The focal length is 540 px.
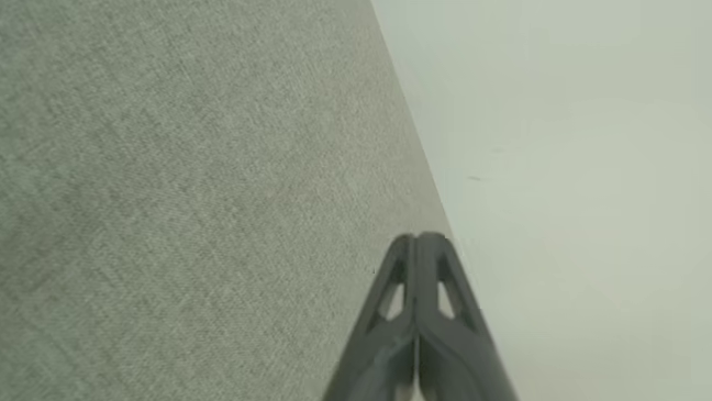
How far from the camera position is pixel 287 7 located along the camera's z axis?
310 mm

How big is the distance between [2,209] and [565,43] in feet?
1.812

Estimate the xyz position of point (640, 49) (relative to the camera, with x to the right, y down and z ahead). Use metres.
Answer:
(0.302, -0.161, 0.546)

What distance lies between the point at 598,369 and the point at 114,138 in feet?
2.354

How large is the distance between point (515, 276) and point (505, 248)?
4.6cm

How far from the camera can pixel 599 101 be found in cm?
58.0

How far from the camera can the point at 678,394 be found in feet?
2.080

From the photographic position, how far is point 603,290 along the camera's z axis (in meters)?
0.677

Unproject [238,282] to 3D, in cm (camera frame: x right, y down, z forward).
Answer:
(-4.6, 3.3, 21.7)

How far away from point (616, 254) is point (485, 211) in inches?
7.02

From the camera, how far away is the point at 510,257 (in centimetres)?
69.6

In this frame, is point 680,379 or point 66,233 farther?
point 680,379

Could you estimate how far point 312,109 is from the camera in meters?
0.312

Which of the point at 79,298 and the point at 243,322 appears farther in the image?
the point at 243,322

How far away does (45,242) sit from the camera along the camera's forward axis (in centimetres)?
15.0

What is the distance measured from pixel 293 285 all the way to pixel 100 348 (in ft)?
0.344

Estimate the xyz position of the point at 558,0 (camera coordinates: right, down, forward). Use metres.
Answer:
(0.211, -0.208, 0.546)

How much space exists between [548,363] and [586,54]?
17.43 inches

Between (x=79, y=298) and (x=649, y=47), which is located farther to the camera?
(x=649, y=47)

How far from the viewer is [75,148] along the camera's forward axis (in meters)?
0.164

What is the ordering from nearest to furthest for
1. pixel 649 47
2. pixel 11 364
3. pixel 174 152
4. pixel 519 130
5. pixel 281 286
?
pixel 11 364 → pixel 174 152 → pixel 281 286 → pixel 649 47 → pixel 519 130

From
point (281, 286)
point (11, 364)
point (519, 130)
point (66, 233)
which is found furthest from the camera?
point (519, 130)

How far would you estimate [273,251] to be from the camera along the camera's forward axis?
24.3cm
